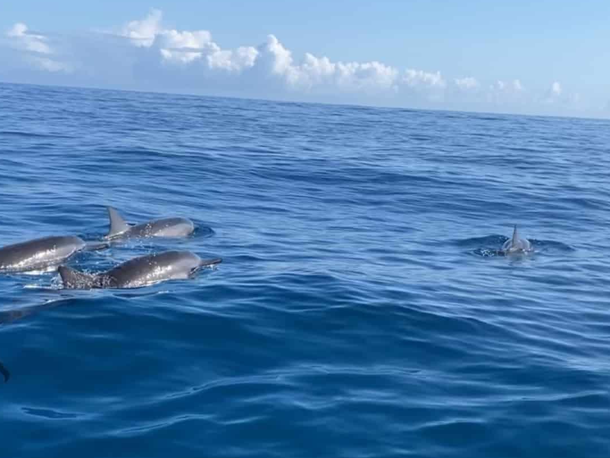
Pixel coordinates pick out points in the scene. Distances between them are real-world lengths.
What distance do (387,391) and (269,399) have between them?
1.61 m

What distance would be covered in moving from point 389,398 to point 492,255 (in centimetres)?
1082

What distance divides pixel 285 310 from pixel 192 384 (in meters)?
3.95

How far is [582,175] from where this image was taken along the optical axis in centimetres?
4105

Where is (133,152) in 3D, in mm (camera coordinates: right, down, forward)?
(-7823, -3516, 38471)

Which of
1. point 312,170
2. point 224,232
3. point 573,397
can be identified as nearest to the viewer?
point 573,397

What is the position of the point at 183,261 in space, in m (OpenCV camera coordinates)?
(-2.49, 0.67, 17.26)

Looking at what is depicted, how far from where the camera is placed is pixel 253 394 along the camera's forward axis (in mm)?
10779

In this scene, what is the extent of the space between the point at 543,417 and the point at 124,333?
247 inches

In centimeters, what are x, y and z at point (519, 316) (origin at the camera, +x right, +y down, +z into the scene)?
(395, 161, 1548)

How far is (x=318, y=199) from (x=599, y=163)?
974 inches

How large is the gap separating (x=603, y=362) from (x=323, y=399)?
16.2 ft

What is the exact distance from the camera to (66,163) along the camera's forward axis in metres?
33.8

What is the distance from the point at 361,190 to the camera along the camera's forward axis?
106 ft

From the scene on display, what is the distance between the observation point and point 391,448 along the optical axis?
9.48 meters

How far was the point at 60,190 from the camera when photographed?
2737 cm

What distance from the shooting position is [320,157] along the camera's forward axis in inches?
1659

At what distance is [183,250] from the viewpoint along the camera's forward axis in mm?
18790

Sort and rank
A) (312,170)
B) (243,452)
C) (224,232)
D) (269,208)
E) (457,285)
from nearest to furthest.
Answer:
(243,452)
(457,285)
(224,232)
(269,208)
(312,170)

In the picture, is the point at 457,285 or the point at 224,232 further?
the point at 224,232

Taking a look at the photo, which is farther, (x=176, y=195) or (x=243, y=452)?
(x=176, y=195)

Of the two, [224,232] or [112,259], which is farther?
[224,232]

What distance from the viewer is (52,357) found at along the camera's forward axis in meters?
11.7
